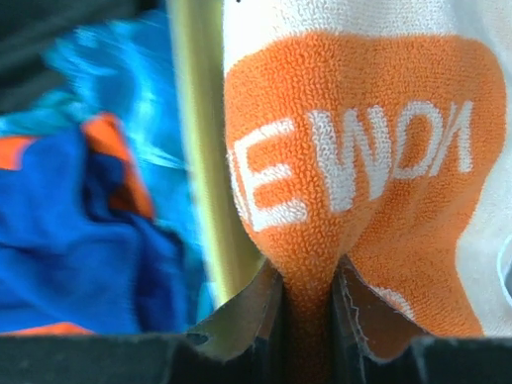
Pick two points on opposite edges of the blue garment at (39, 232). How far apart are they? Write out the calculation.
Actual size ≈ 14.1 cm
Edge pixels: (37, 139), (42, 324)
Apparent size = √((42 - 37)² + (324 - 139)²) = 185 px
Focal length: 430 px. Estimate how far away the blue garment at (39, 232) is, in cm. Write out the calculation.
Depth = focal length · actual size / apparent size = 430 · 14.1 / 185 = 32.8 cm
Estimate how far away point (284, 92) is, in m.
0.12
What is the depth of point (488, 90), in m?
0.17
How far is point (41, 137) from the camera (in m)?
0.36
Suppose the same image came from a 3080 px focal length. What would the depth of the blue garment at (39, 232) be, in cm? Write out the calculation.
Depth = focal length · actual size / apparent size = 3080 · 14.1 / 185 = 234.7 cm
